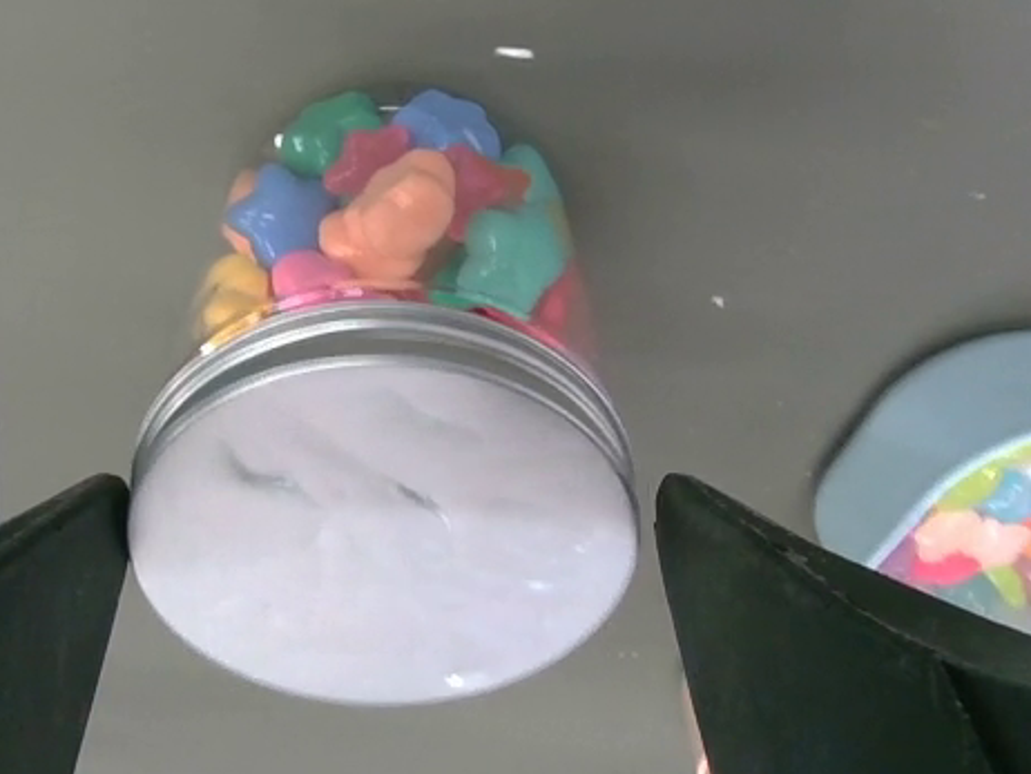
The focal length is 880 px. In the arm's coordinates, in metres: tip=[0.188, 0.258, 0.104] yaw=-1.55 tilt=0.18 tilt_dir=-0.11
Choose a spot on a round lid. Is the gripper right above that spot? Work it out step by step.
Round lid: pixel (362, 531)
Where the gripper would land: (393, 491)
Offset right in the image ≈ -0.005 m
Offset up in the image ≈ 0.002 m
Image right, in the arm's axes = (cos(yaw), sin(yaw)) = (cos(-1.55), sin(-1.55)) = (0.021, -1.000)
Image up, in the arm's axes = (-sin(yaw), cos(yaw)) = (1.000, 0.021)
Move = offset right * image right + offset up * image up = -0.005 * (0.021, -1.000) + 0.002 * (1.000, 0.021) = (0.002, 0.005) m
Target = tip + move = (0.188, 0.258) + (0.002, 0.005) = (0.190, 0.263) m
Length of the move = sqrt(0.002^2 + 0.005^2) = 0.005 m
Lined up (within 0.02 m)? 0.005 < 0.02, so yes
